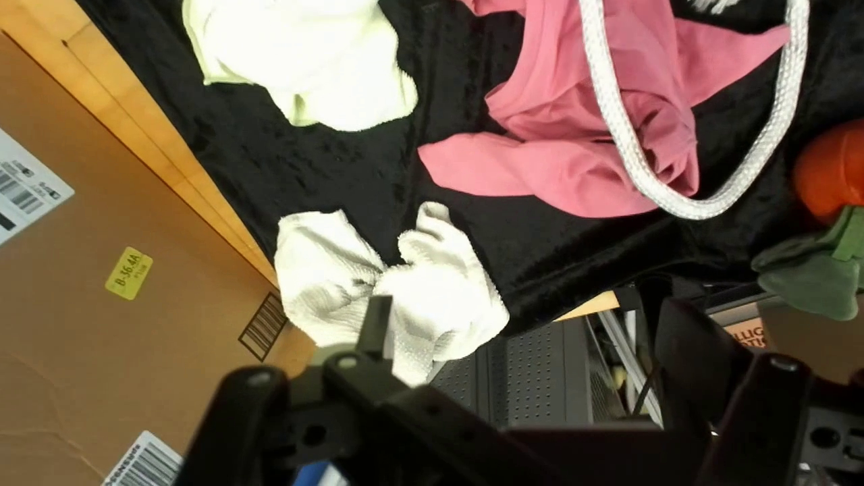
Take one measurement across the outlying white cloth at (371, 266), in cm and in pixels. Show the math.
True size ≈ 17.8 cm
Endpoints: (339, 210), (430, 370)
Size in the image = √((430 - 339)² + (370 - 210)²) = 184 px
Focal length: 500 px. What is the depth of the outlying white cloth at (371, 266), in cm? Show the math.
Distance = focal length · true size / size in the image = 500 · 17.8 / 184 = 48.4 cm
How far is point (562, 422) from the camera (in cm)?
116.4
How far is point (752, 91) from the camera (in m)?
0.350
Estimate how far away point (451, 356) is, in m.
0.557
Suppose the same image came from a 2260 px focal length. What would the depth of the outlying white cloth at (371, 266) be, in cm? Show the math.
Distance = focal length · true size / size in the image = 2260 · 17.8 / 184 = 218.6 cm
